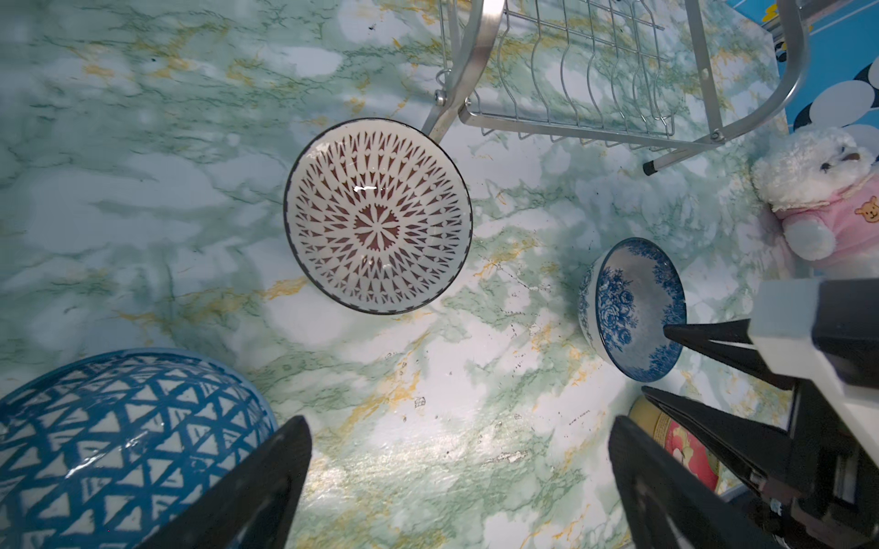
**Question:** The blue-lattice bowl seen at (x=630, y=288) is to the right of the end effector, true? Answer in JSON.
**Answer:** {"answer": true}

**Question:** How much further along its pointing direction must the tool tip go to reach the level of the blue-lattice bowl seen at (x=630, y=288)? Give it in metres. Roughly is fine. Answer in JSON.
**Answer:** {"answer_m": 0.22}

